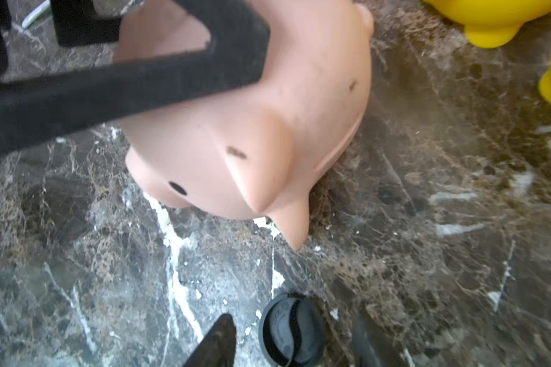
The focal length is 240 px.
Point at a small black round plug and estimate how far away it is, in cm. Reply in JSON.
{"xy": [292, 337], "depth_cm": 13.2}
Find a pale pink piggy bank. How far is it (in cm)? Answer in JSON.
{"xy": [247, 123], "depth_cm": 7.3}
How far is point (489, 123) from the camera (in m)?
0.142
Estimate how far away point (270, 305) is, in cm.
13.7
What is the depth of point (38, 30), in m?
0.286
